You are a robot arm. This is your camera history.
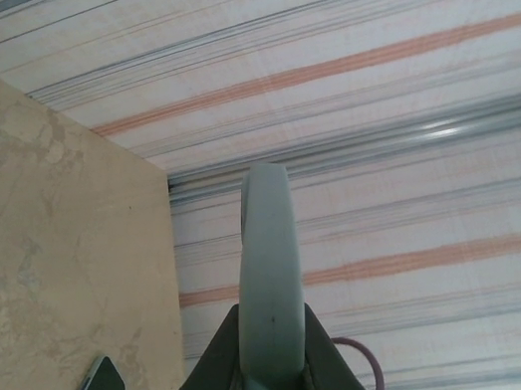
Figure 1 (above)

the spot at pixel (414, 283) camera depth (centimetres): 75.4
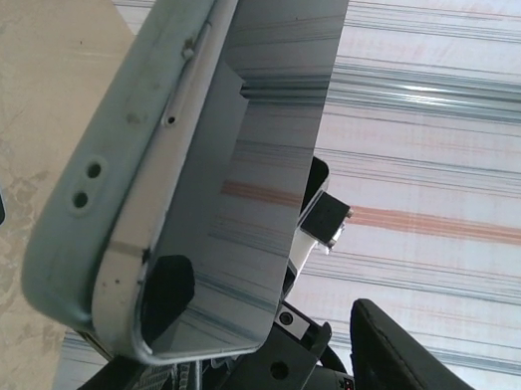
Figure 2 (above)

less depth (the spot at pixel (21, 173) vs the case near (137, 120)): case near (137, 120)
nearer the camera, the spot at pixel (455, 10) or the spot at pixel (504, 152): spot at pixel (455, 10)
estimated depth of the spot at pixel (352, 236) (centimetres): 71.7
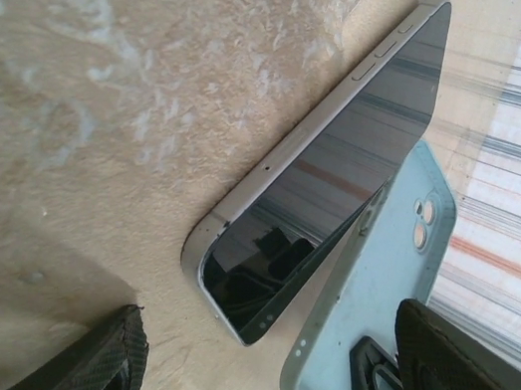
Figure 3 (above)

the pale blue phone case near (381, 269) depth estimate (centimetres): 20.7
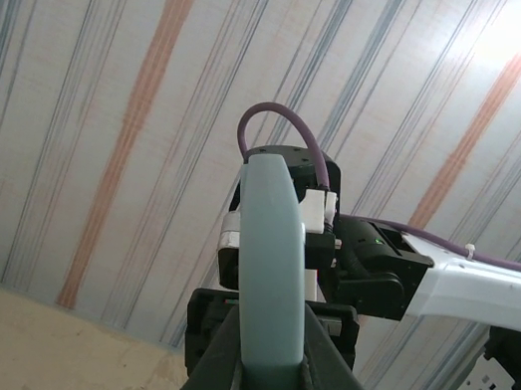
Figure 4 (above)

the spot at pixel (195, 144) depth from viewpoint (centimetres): 64.8
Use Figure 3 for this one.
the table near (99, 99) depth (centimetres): 6.6
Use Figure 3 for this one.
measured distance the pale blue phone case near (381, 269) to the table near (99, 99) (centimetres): 17.8
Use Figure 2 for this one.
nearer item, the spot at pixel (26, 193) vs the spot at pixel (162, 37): spot at pixel (162, 37)
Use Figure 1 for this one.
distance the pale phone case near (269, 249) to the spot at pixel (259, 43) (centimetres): 43.2
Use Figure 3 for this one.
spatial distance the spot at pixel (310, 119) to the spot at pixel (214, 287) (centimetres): 5.6
